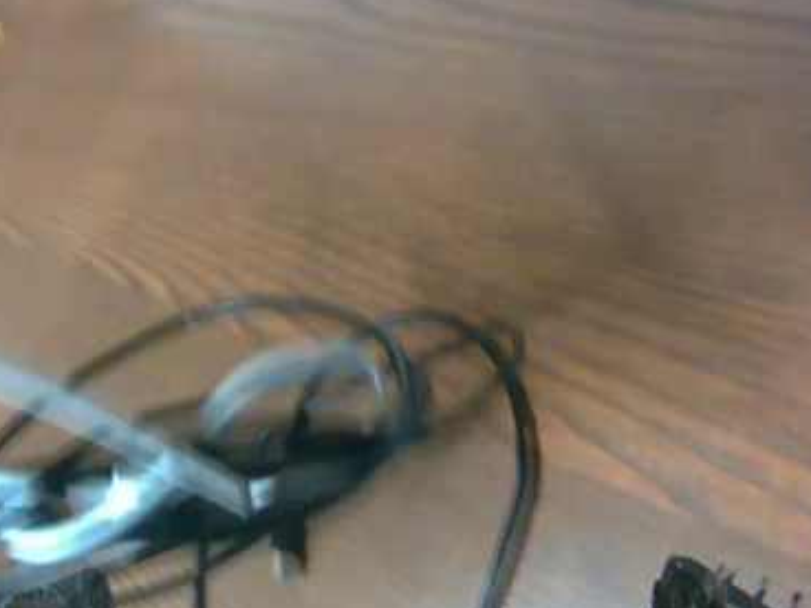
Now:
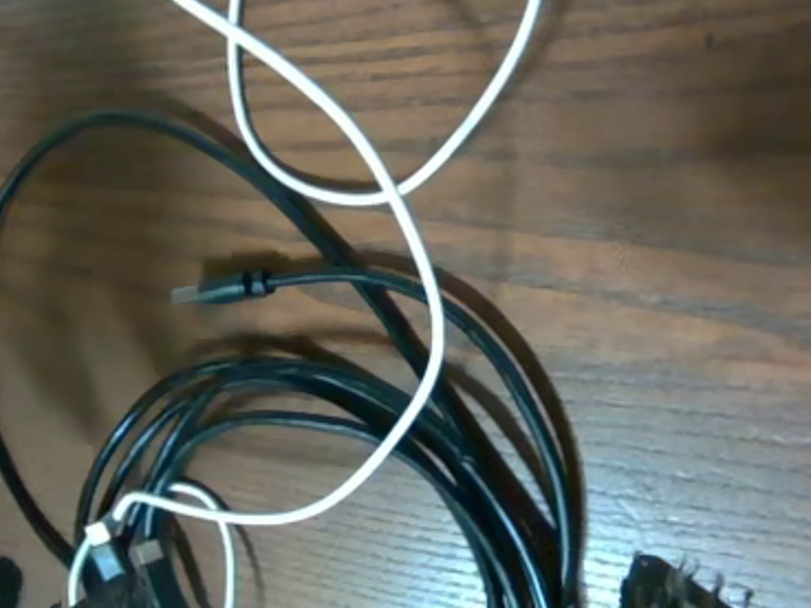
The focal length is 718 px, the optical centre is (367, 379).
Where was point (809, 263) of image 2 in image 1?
out of view
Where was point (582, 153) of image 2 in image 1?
out of view
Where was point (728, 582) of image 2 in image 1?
out of view
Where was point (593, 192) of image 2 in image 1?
out of view
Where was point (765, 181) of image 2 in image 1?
out of view
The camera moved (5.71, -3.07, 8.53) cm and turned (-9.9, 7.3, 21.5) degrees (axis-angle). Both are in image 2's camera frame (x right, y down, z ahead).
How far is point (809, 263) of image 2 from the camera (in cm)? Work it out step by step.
Same point in image 1: out of view, so can't triangulate
Estimated depth ≈ 16.0 cm
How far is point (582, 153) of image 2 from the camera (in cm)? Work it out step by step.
Same point in image 1: out of view, so can't triangulate
Estimated depth ≈ 18.3 cm
